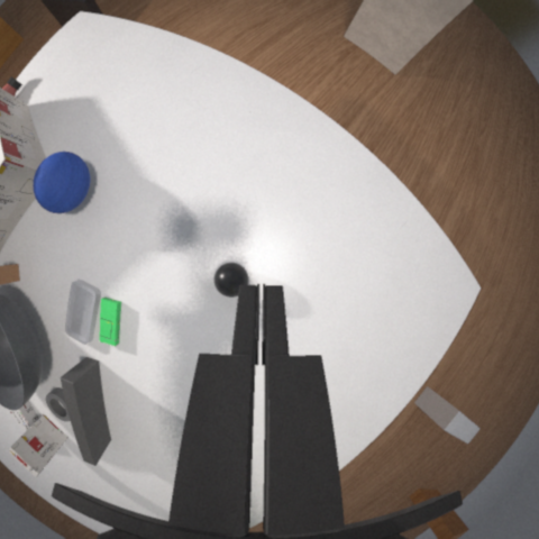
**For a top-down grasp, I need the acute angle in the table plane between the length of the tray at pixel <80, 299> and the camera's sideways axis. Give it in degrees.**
69 degrees

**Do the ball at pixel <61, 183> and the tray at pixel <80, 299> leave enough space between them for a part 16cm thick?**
nope

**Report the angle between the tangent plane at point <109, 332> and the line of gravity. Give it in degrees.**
89 degrees

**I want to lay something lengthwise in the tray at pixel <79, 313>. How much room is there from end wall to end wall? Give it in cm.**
6cm

